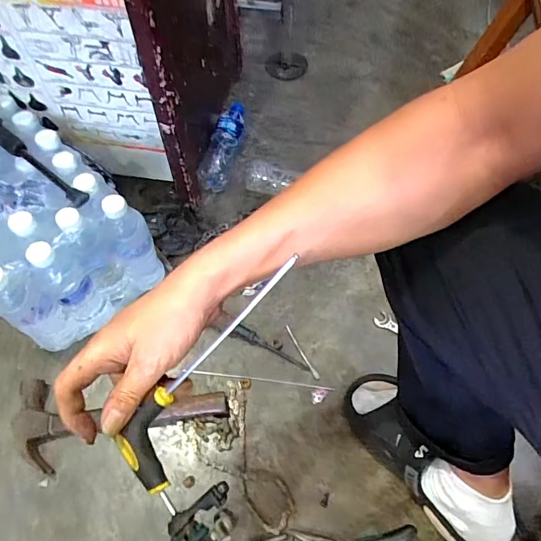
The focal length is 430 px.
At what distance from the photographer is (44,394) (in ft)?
2.232

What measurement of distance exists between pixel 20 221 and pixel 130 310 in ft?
1.207

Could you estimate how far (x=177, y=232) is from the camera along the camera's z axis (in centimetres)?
83.8

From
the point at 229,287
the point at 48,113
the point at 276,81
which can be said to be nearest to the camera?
the point at 229,287

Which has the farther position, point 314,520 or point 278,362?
point 278,362

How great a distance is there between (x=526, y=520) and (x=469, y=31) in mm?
1223

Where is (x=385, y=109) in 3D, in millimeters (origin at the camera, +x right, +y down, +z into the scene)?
(296, -413, 1114)

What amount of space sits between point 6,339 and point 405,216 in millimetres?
689

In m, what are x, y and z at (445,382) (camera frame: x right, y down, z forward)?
(0.171, 0.110, 0.424)

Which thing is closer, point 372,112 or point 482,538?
point 482,538

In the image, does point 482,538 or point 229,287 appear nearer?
point 229,287

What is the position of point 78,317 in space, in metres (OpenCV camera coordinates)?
(-0.309, 0.076, 0.699)

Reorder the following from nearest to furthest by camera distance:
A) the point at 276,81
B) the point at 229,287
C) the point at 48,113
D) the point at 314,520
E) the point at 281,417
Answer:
1. the point at 229,287
2. the point at 314,520
3. the point at 281,417
4. the point at 48,113
5. the point at 276,81

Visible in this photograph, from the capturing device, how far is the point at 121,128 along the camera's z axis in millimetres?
773

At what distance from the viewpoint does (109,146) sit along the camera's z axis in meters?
0.820

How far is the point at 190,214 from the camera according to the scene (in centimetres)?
84.2

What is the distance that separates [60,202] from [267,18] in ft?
2.386

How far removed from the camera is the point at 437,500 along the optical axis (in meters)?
0.552

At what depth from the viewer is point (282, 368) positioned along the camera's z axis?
720mm

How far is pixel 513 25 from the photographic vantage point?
66.0 centimetres

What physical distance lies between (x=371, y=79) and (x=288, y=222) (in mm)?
881

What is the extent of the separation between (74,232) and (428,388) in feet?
1.613

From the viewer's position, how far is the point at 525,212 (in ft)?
1.089
